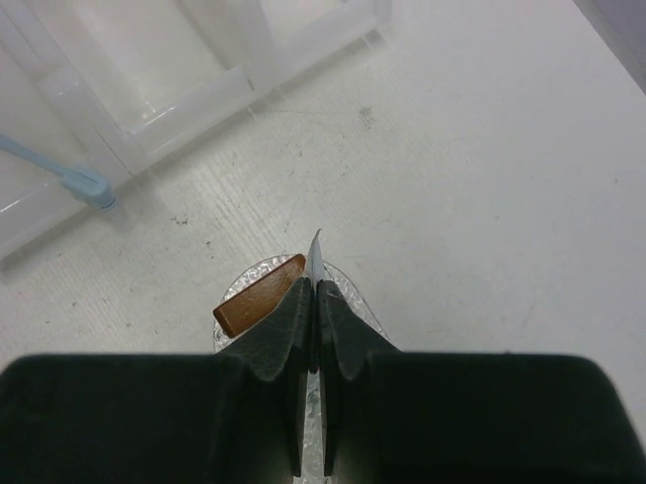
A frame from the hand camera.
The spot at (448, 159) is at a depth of 0.34 m.
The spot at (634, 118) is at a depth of 0.38 m.
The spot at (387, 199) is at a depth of 0.33 m.
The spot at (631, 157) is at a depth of 0.37 m.
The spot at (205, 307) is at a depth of 0.29 m.
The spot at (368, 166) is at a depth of 0.33 m.
